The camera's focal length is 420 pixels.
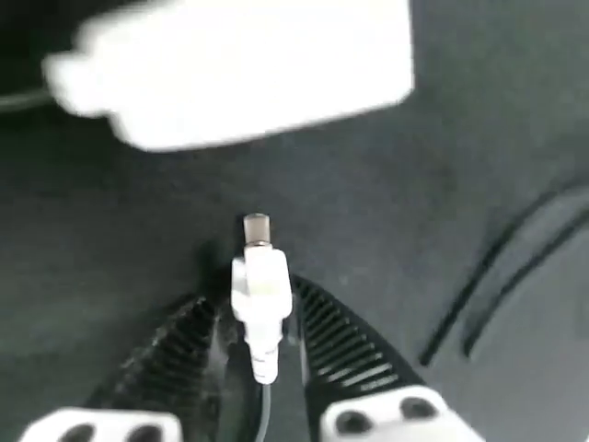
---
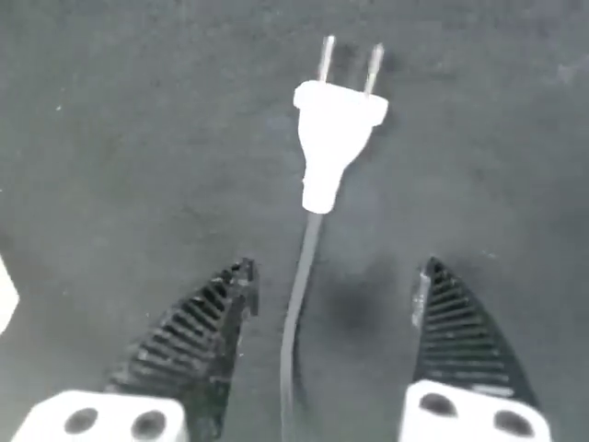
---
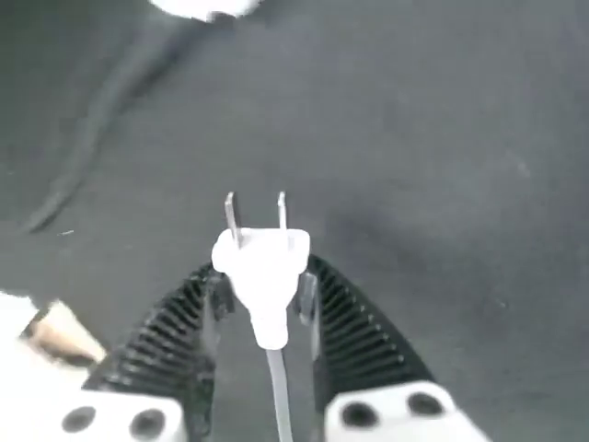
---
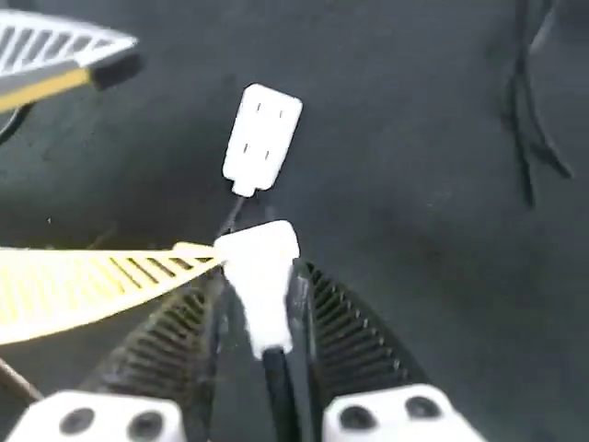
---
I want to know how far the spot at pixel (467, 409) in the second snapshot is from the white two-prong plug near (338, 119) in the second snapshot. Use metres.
0.083 m

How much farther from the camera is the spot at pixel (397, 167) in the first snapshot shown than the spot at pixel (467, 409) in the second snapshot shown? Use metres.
0.052 m

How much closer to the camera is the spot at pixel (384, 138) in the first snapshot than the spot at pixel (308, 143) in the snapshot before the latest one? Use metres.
0.022 m

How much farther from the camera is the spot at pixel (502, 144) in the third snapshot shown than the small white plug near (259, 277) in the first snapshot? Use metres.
0.027 m

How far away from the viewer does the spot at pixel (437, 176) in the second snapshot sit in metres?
0.133 m

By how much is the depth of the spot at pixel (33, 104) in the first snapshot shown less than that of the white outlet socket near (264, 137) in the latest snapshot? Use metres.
0.150 m

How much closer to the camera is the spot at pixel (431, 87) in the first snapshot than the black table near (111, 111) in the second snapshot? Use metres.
0.020 m

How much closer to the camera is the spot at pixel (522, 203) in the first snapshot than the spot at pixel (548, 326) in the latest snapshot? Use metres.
0.120 m

